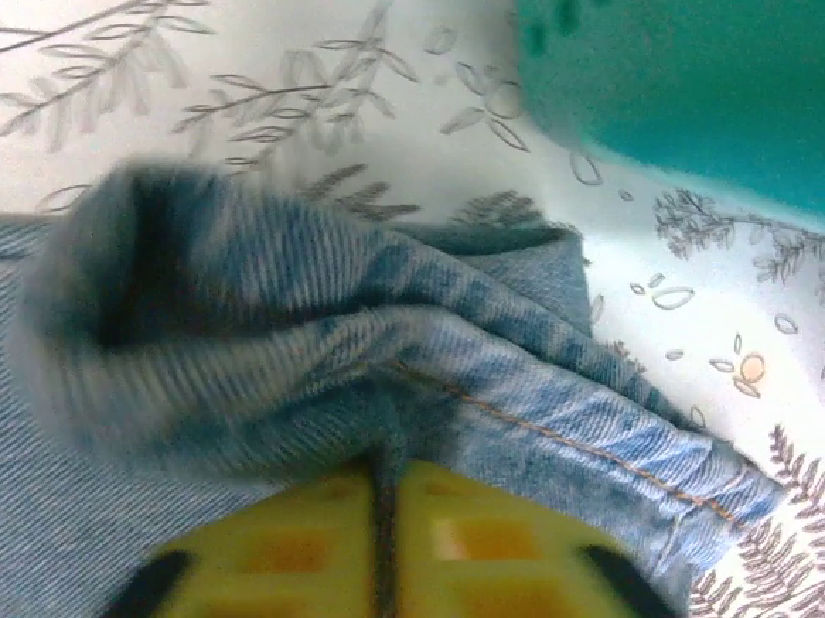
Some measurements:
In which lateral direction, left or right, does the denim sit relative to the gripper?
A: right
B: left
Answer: B
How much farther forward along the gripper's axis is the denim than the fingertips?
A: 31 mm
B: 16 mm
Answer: B
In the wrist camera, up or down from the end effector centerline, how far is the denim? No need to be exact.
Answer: 20 mm up
